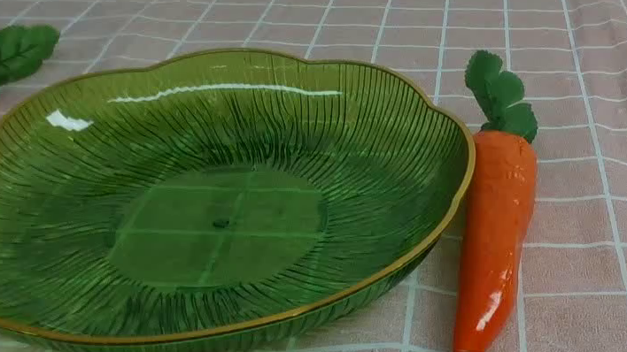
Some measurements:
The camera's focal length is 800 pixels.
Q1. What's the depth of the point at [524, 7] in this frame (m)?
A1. 0.641 m

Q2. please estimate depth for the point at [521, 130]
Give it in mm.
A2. 411 mm

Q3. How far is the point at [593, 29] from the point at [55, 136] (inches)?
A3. 15.1 in

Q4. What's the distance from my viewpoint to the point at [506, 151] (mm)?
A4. 377 mm

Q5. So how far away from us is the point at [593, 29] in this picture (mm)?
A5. 590 mm

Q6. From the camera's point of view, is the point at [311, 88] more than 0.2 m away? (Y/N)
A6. Y

